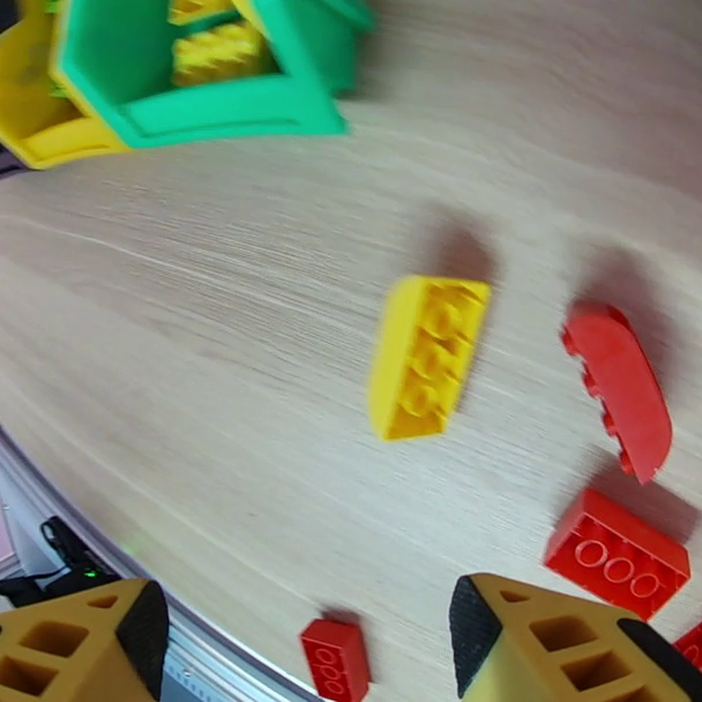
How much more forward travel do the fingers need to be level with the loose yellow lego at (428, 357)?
About 0.098 meters, forward only.

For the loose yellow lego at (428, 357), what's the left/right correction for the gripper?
I'd say 0.044 meters to the right.

